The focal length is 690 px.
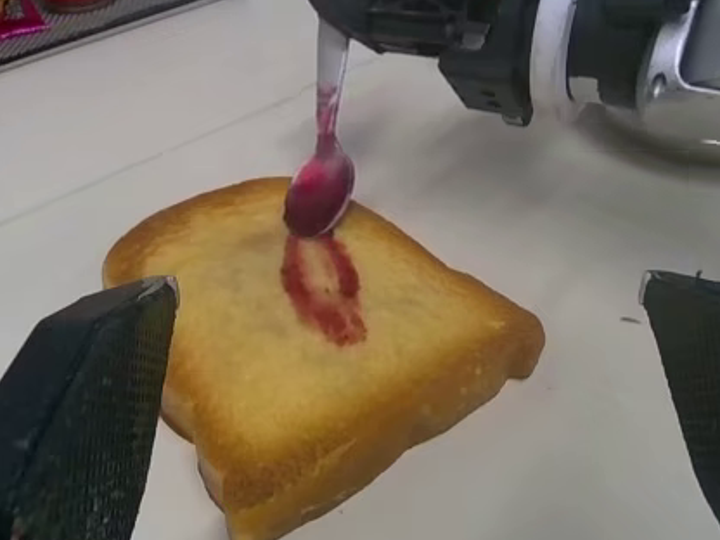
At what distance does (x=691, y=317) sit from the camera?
8.7cm

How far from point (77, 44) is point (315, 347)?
351 millimetres

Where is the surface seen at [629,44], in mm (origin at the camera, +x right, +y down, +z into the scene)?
(82, -69, 206)

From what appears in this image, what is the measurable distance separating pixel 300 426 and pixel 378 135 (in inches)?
8.00

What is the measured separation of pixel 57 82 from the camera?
0.41 meters

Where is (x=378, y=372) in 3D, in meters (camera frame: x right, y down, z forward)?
(0.005, 0.029, 0.198)

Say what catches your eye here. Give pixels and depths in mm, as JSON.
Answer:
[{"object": "jam", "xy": [319, 288], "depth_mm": 229}]

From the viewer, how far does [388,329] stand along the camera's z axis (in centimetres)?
21.3

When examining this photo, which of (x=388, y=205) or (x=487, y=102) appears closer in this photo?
(x=487, y=102)

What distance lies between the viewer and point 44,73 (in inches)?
16.44

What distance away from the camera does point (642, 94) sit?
209 millimetres

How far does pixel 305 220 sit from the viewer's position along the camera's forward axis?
0.25 m

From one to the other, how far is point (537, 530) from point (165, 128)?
27.2 cm

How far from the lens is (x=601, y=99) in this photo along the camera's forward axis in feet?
0.74

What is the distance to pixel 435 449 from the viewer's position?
0.691 feet

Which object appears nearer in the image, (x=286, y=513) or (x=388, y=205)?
(x=286, y=513)

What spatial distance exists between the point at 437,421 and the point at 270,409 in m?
0.05

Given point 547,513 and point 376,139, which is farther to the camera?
point 376,139
